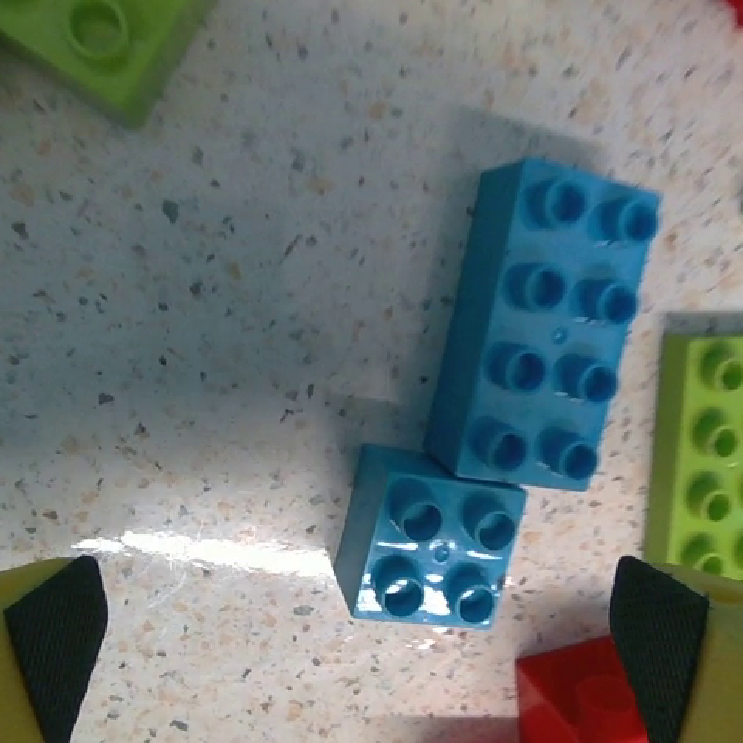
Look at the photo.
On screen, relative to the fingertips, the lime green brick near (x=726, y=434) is higher.
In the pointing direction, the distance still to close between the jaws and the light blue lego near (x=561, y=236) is 0.049 m.
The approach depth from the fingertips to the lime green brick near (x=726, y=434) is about 0.055 m.
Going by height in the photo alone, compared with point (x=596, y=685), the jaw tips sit higher.
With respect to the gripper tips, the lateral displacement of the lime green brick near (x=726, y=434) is 0.088 m right.
